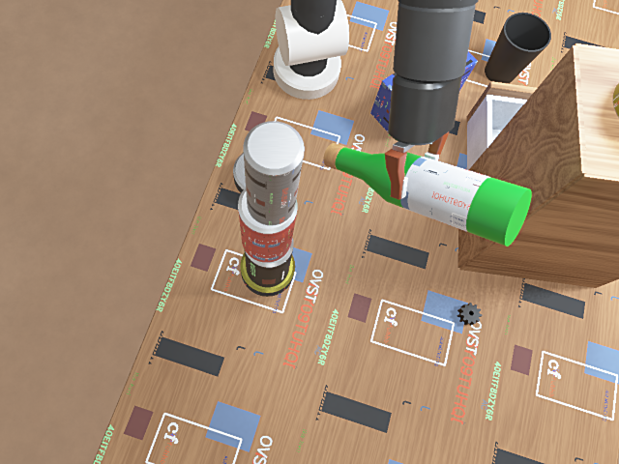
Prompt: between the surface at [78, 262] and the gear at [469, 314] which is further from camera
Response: the surface at [78, 262]

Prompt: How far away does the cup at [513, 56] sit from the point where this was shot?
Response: 91.6 cm

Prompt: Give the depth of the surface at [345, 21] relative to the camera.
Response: 83.8 cm

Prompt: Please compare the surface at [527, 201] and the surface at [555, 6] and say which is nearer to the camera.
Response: the surface at [527, 201]

